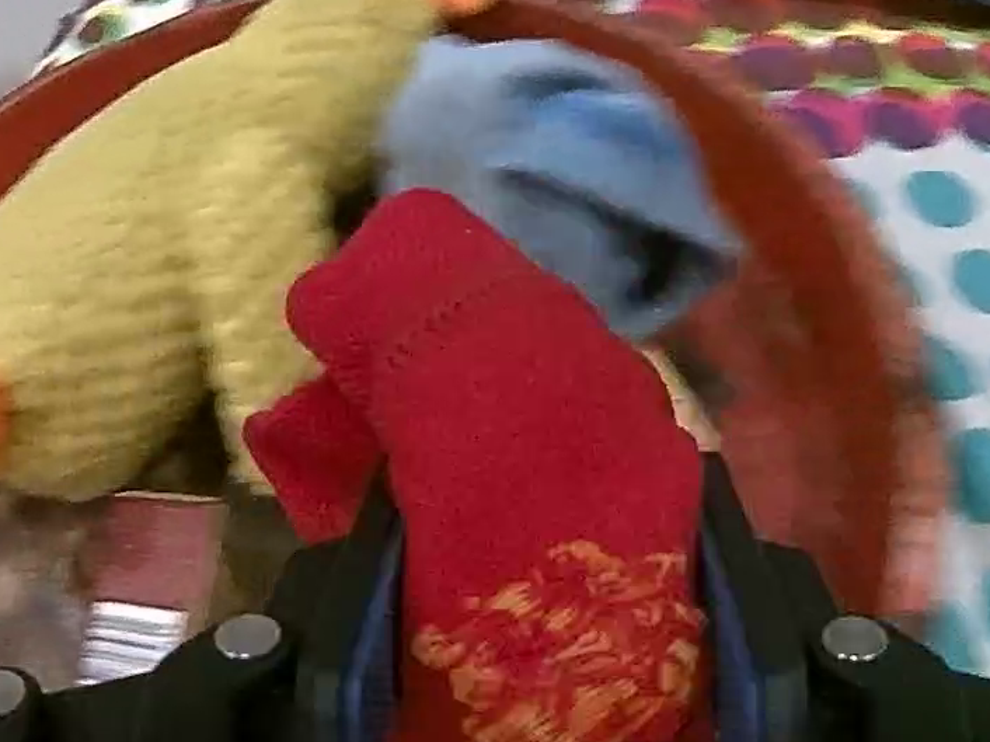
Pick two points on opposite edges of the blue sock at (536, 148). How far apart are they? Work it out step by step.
Real size ≈ 8.0 cm
Opposite edges: (413, 74), (732, 267)
Apparent size = √((732 − 413)² + (267 − 74)²) = 373 px
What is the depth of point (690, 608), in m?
0.087
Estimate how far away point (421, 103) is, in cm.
18.6
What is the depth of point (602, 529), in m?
0.091
